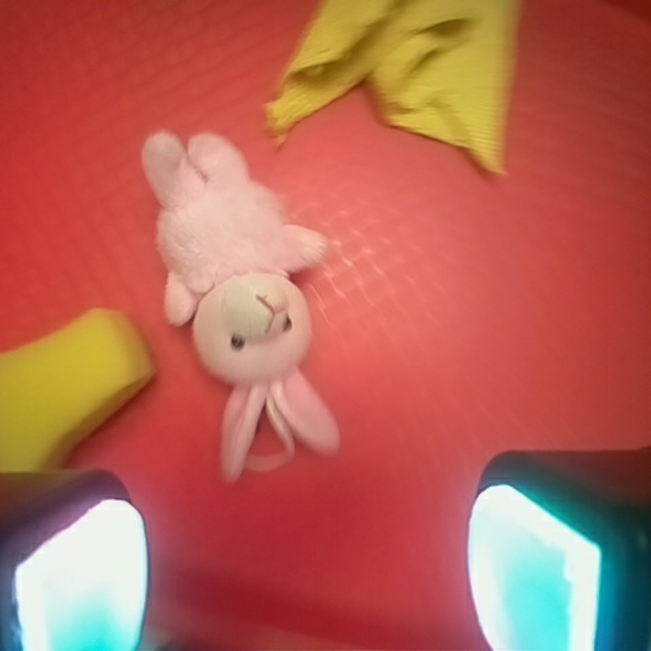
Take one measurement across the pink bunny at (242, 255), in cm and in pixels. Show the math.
Actual size ≈ 11.1 cm
Edge pixels: (225, 140), (275, 467)
Size in the image = √((275 - 225)² + (467 - 140)²) = 331 px
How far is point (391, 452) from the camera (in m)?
0.162
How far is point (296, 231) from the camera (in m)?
0.143
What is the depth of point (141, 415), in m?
0.160
